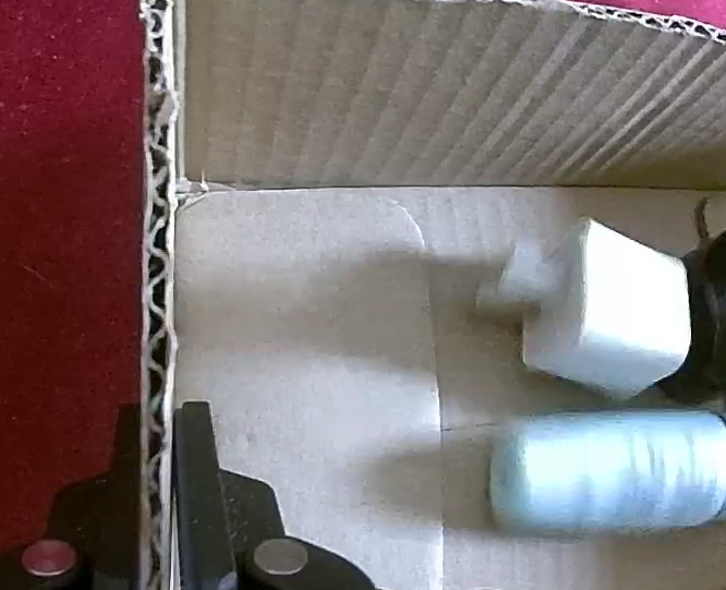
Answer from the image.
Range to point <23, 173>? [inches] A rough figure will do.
5
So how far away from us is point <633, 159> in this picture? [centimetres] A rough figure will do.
15
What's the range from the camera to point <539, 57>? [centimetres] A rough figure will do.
11
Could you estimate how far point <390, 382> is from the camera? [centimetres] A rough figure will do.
14
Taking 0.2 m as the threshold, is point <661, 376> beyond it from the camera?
No
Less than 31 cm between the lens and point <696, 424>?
Yes
